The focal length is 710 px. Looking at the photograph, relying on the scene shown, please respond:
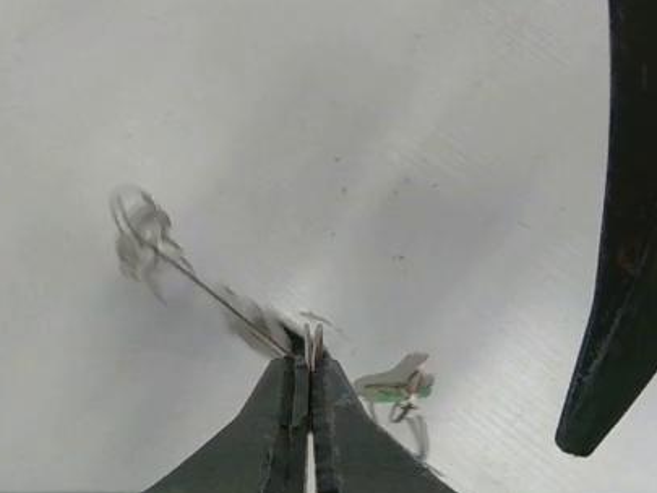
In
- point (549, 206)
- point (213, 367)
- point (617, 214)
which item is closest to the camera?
point (617, 214)

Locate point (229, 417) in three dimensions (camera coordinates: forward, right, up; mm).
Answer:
(360, -51, -89)

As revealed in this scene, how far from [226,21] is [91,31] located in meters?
0.071

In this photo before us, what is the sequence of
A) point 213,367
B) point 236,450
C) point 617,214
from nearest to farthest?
point 236,450 → point 617,214 → point 213,367

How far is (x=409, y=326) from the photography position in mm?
378

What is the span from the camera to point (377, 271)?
37.9cm

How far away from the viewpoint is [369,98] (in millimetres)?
391

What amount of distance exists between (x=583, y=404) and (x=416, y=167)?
25.1 centimetres

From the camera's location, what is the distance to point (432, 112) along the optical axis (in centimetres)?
39.4

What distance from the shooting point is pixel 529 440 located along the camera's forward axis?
1.241 feet

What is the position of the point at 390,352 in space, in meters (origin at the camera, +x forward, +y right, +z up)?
(0.375, 0.033, -0.057)

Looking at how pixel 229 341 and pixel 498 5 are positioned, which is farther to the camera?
pixel 498 5

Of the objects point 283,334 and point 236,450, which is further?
point 283,334

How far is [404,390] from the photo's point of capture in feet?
1.224

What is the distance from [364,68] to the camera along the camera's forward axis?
0.392 metres

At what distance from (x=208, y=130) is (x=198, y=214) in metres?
0.046

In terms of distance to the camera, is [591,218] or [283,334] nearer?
[283,334]

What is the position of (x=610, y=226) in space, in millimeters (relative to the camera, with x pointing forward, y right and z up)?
(136, 54, 4)

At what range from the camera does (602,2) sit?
1.363 feet

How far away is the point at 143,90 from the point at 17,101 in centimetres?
6.5

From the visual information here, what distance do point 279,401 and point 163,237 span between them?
0.879 ft

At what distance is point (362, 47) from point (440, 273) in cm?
13.1

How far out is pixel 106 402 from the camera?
13.89 inches
